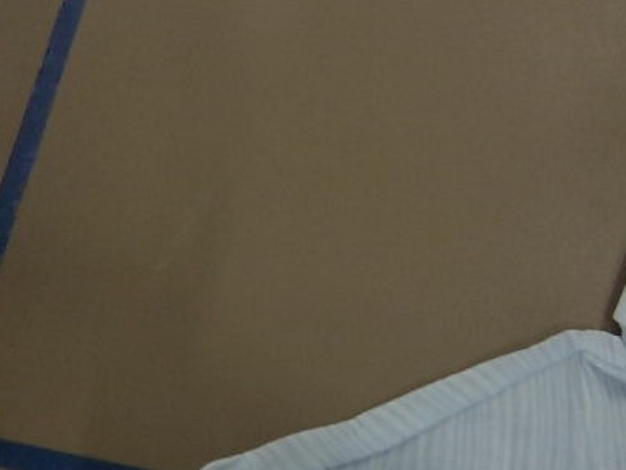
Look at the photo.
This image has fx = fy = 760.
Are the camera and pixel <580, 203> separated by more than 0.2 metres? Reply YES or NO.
YES.
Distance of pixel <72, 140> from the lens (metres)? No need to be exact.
0.32 metres or so.
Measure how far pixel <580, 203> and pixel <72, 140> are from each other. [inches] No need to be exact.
It's about 9 inches.
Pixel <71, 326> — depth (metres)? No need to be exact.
The camera is 0.30 metres from pixel <71, 326>.
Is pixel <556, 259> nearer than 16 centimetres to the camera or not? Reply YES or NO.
NO.
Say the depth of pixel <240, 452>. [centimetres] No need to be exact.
Depth: 28 centimetres.
